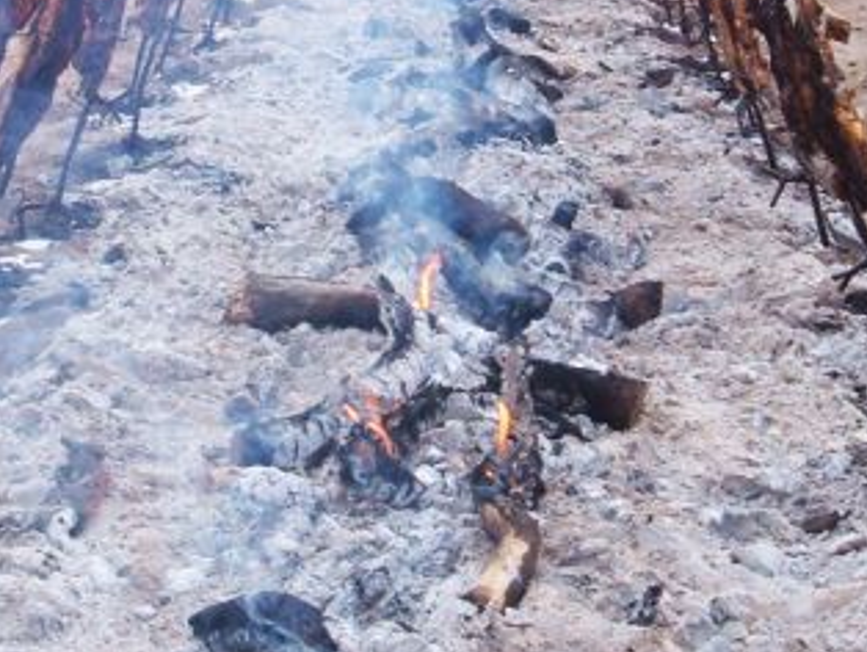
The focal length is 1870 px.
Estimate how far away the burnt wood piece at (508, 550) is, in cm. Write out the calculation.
Edge pixels: (513, 504), (495, 612)
Real size ≈ 24.2 cm
Size in pixels = sqrt((513 - 495)^2 + (612 - 504)^2) = 109 px
Depth = focal length * real size / size in pixels = 1870 * 24.2 / 109 = 415.2 cm
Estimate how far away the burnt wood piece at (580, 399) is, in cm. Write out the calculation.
Edge pixels: (527, 383), (645, 406)
Real size ≈ 32.6 cm
Size in pixels = sqrt((645 - 527)^2 + (406 - 383)^2) = 120 px
Depth = focal length * real size / size in pixels = 1870 * 32.6 / 120 = 508.0 cm
